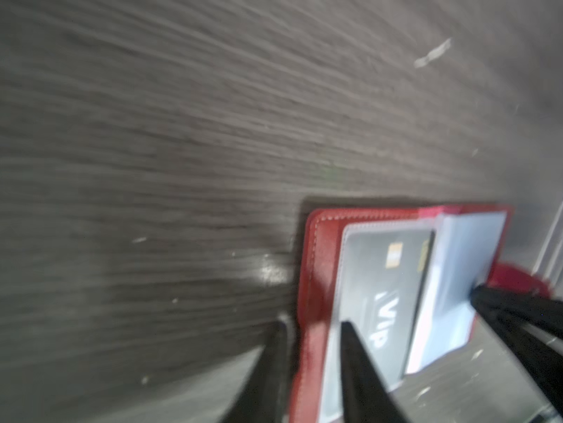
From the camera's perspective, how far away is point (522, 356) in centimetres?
12.0

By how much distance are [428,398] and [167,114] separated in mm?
240

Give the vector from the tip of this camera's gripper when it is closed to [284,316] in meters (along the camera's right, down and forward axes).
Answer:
(-0.009, -0.009, 0.001)

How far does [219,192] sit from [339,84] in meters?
0.052

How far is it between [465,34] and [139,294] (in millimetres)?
154

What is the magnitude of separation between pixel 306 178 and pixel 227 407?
0.296 feet

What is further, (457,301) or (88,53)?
(457,301)

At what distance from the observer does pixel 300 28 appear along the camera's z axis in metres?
0.069

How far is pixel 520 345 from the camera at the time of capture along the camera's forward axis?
12.1cm

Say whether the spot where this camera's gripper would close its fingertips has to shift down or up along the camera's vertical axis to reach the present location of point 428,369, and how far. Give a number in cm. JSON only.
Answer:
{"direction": "down", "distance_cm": 5.8}

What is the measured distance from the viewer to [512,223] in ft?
0.509

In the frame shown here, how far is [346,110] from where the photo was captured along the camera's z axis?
82mm

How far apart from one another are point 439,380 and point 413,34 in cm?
22.0

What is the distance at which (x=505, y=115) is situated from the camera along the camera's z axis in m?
0.119

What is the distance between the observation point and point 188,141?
0.220 feet

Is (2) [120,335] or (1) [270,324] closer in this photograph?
(2) [120,335]

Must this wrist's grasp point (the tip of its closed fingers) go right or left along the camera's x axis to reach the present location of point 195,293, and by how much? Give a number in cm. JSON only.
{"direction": "left", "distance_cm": 3.8}

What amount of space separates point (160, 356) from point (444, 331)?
0.503 feet

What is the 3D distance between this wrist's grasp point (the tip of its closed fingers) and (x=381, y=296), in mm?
40

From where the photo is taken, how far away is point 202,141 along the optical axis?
2.70 inches

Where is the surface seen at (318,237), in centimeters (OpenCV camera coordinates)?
(1.5, 0.9, 8.8)

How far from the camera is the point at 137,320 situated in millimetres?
75

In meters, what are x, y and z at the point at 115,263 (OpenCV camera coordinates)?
(-0.044, 0.013, 0.069)

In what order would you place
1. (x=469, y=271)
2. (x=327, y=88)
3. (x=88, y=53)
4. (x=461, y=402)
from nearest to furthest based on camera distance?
(x=88, y=53) → (x=327, y=88) → (x=469, y=271) → (x=461, y=402)

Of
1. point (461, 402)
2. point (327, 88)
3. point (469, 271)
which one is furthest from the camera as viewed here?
point (461, 402)

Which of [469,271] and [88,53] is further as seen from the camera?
[469,271]

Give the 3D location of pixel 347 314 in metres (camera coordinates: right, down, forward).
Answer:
(0.029, 0.041, 0.100)
